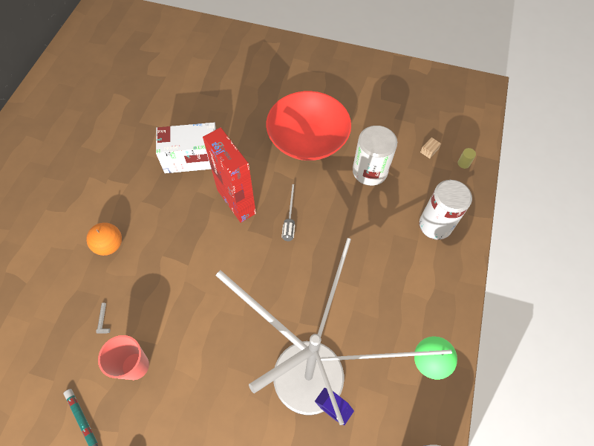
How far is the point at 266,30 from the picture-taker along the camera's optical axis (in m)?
1.186

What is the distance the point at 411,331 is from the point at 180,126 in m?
0.597

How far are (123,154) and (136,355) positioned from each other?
1.413 ft

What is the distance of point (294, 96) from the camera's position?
103.3 cm

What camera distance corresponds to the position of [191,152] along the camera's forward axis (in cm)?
93.9

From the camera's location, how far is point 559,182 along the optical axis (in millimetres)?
1825

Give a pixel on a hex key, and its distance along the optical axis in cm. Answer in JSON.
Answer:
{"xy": [101, 320], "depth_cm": 84.3}

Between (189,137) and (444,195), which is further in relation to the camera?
(189,137)

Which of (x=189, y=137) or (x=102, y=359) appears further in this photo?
(x=189, y=137)

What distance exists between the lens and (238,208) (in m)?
0.890

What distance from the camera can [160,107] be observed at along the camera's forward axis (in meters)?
1.072

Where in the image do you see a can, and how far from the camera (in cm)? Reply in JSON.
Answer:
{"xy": [374, 154], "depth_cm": 88.7}

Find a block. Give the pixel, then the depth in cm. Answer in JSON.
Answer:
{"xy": [431, 148], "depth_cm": 100.1}

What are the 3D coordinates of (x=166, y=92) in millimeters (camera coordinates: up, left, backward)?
(300, 300, -1092)

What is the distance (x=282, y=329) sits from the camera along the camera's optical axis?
2.080 ft

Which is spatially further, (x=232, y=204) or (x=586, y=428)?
(x=586, y=428)

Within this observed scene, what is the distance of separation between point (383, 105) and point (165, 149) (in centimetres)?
49.4

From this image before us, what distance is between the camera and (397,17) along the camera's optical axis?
2.230 meters

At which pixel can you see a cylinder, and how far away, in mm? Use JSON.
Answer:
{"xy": [466, 157], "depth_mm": 973}

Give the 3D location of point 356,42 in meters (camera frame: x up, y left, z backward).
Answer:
(0.817, -0.271, -2.153)

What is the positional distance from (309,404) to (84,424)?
0.363 meters
